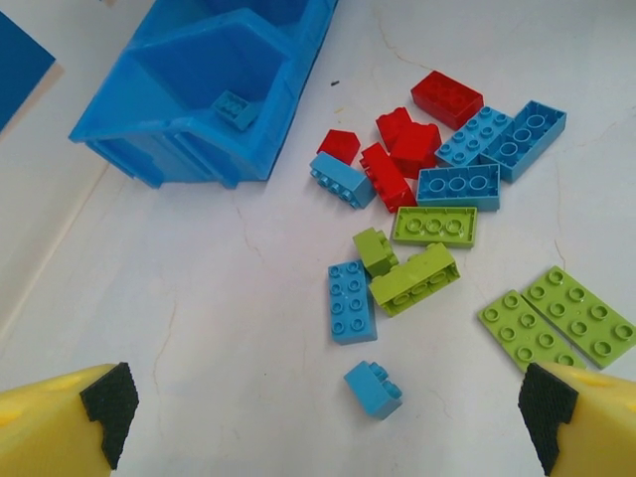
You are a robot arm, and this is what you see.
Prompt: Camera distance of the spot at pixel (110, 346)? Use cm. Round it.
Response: 43 cm

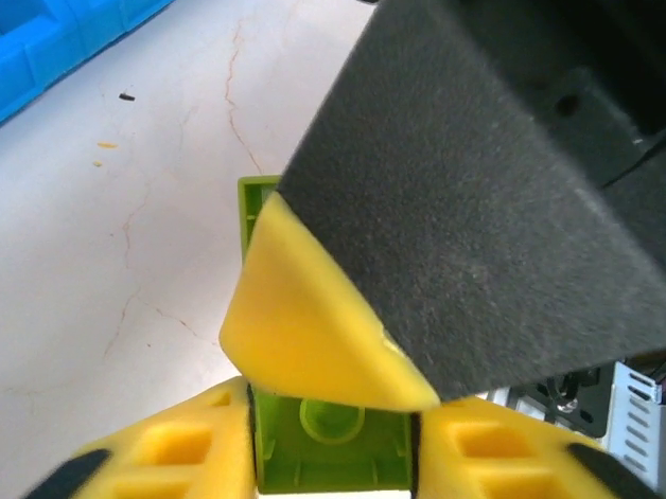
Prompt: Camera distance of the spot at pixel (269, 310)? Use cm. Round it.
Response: 7 cm

